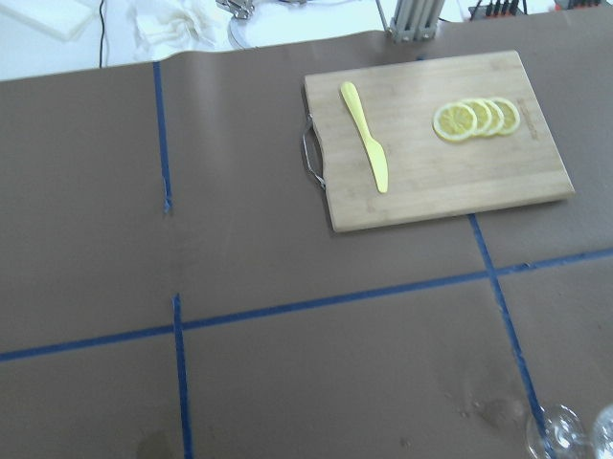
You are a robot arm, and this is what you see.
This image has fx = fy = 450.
The z-distance from the camera to point x=568, y=97 is 26.4 in.
In this image, the depth of point x=151, y=352 is roughly 20.9 in.
The estimated distance from point x=25, y=308 to point x=567, y=97 is 31.7 in.
In camera coordinates, point x=567, y=97 has a depth of 26.4 in.
Going straight from point x=568, y=97 to point x=151, y=352 covers 27.1 in.
In this image, the depth of point x=144, y=350 is roughly 20.9 in.
The range from the camera to point x=25, y=308 is 21.5 in.
